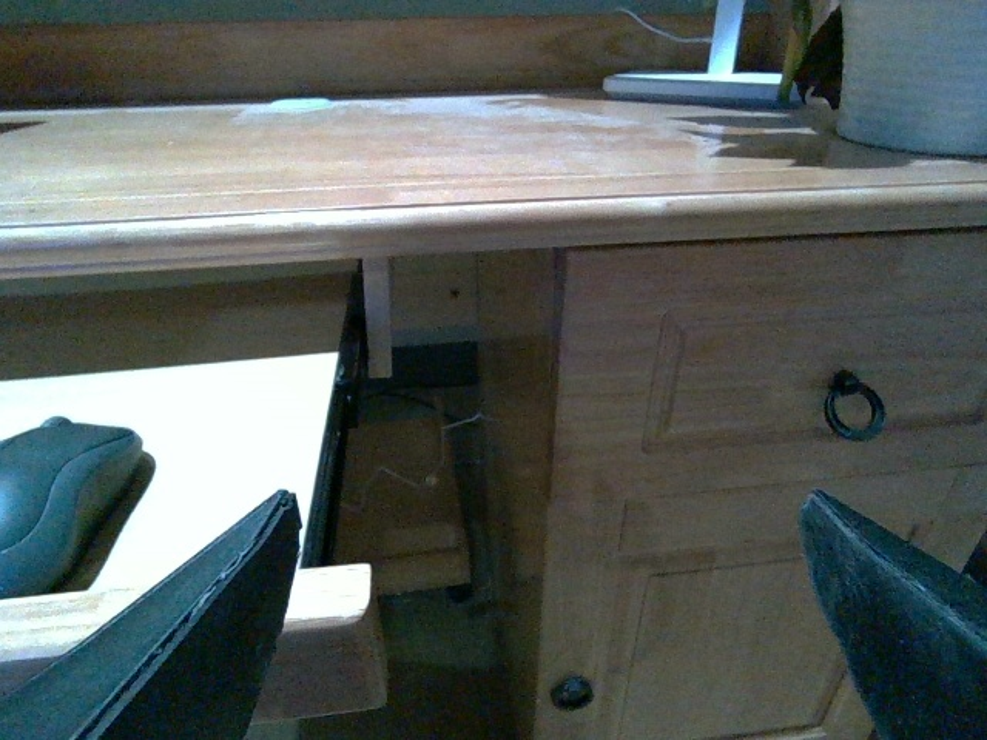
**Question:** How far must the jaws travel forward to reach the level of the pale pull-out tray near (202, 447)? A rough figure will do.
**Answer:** Still 14 centimeters.

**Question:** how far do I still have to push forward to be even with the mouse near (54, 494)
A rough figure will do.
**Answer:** The mouse near (54, 494): 8 centimeters.

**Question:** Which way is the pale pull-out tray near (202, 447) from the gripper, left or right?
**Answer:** Pretty sure it's left.

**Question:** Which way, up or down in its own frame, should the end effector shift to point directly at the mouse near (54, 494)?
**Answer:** Shift down.

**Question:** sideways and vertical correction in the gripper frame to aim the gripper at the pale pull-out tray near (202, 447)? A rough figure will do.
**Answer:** You'd move 14 centimeters left and 9 centimeters down.

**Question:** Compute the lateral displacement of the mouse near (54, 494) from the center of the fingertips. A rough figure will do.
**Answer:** For the mouse near (54, 494): 16 centimeters left.

